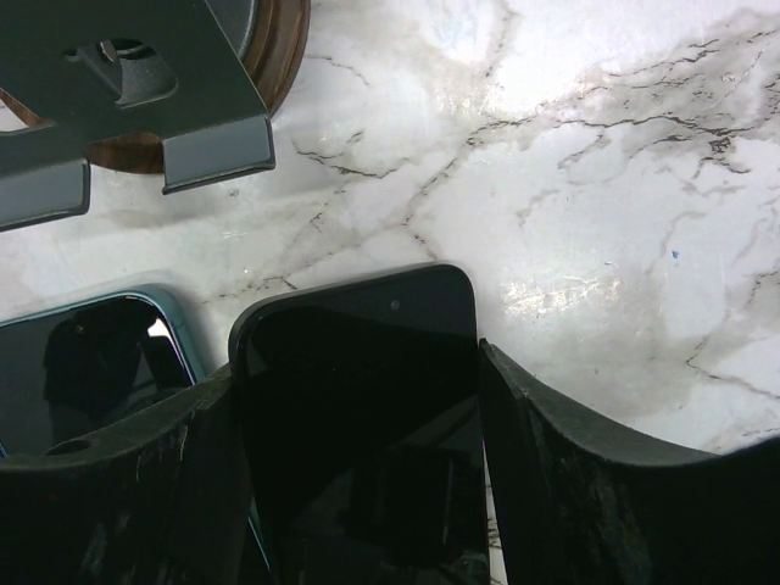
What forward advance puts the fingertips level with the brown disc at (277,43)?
The brown disc at (277,43): 5.1 cm.
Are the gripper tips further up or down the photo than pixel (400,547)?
In the photo, the gripper tips appear further up.
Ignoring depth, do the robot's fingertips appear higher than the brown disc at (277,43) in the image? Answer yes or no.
No.
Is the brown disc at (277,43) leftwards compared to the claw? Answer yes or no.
Yes.
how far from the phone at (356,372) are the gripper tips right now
The fingertips are 1.7 cm from the phone at (356,372).
